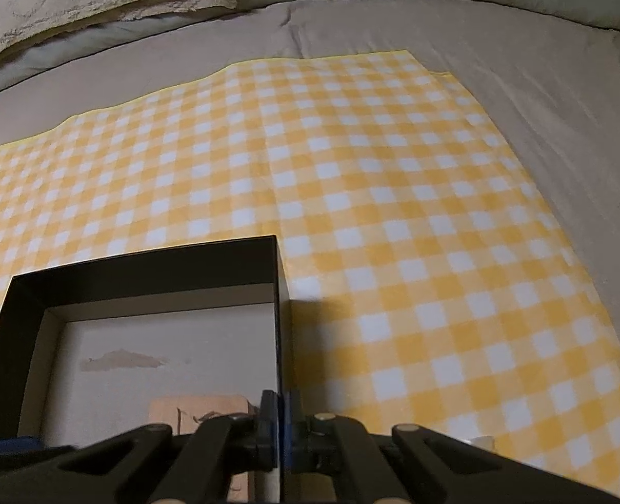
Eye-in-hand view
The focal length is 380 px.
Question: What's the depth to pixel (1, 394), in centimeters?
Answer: 17.1 cm

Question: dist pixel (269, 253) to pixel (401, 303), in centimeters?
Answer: 10.0 cm

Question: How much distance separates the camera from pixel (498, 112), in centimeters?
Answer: 39.6 cm

